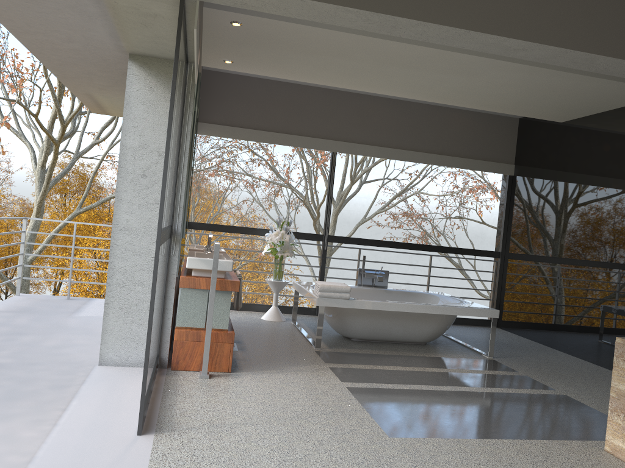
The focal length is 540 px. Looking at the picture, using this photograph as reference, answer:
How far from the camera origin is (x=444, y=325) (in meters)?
5.81

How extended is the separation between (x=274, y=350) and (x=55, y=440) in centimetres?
250

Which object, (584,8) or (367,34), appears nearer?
(584,8)

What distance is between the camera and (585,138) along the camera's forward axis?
6309mm

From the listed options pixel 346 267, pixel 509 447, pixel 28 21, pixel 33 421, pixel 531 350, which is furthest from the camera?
pixel 346 267

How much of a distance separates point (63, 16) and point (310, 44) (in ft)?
6.98

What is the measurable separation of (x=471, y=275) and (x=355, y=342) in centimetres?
446

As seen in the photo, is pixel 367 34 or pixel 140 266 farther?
pixel 367 34

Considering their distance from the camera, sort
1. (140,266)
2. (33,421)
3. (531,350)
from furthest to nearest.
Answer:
1. (531,350)
2. (140,266)
3. (33,421)

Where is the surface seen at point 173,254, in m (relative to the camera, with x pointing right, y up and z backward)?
(-1.05, -0.19, -4.07)

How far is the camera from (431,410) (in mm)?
3723

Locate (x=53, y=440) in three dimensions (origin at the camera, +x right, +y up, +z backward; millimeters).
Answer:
(-1281, -1048, -2676)

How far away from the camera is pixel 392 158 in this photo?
23.9ft

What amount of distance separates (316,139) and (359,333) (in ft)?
8.83

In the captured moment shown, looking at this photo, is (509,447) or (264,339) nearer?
(509,447)

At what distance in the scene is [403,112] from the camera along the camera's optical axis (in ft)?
24.0

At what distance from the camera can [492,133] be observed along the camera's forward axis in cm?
761

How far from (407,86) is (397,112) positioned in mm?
1468

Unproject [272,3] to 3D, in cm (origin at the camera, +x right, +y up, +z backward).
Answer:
(-21, 117, -281)

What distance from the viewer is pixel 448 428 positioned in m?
3.40

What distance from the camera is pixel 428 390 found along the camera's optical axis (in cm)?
419

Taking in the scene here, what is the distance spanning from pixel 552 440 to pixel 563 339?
3.31 meters

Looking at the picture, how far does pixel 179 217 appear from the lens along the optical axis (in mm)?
4076
